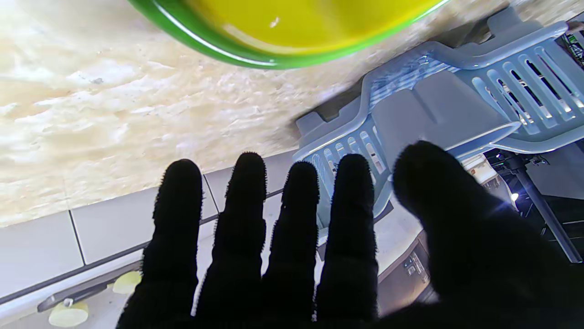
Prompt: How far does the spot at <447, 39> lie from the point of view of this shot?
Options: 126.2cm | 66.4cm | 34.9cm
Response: 34.9cm

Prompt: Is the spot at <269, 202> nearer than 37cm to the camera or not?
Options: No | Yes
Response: No

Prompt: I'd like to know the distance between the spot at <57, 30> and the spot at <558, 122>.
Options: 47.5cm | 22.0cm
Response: 47.5cm

